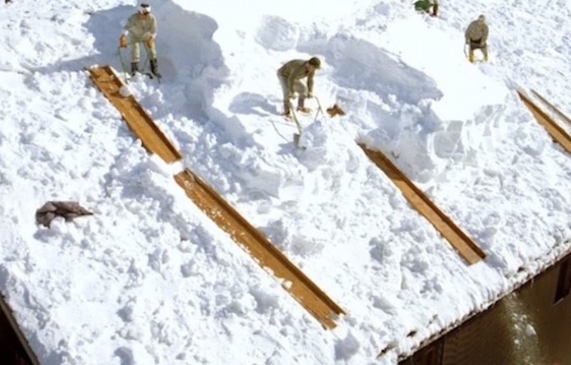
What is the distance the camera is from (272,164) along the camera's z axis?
7.41 meters

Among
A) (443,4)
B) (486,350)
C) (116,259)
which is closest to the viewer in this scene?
(116,259)

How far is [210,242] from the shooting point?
650cm

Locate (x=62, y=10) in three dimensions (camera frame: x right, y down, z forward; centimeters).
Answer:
(-342, -265, 1000)

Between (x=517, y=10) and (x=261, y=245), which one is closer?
(x=261, y=245)

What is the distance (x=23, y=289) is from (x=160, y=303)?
3.72ft

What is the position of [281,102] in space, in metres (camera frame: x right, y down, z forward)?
(-0.06, -1.06, 8.40)

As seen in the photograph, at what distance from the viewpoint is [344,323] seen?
6.03 metres

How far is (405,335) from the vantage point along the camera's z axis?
607cm

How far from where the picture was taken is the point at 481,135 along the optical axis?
906 centimetres

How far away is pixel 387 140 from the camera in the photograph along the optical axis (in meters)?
8.47

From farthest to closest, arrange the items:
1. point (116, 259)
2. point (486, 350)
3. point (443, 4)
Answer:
point (443, 4) → point (486, 350) → point (116, 259)

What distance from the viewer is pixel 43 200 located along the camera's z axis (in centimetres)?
652

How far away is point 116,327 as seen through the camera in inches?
217

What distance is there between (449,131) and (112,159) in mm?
4311

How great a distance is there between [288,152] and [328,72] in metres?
2.21

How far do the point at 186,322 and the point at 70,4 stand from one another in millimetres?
6805

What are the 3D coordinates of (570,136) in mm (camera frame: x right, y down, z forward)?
(4632, -749, 10110)

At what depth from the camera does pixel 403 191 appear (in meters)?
7.96

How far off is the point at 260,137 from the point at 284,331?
2.67m

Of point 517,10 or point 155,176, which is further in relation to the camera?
point 517,10

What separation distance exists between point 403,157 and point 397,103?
39.7 inches

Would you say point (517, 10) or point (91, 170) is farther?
point (517, 10)
